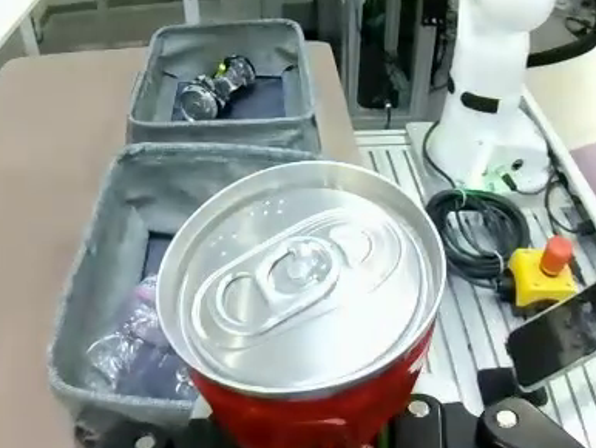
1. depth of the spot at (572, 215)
About 82.1 cm.
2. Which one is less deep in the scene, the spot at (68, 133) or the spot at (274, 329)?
The spot at (274, 329).
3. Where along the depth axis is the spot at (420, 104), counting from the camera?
About 216.6 cm.
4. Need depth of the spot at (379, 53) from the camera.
About 218.7 cm.
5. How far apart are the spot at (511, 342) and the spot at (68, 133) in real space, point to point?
About 63.6 cm.
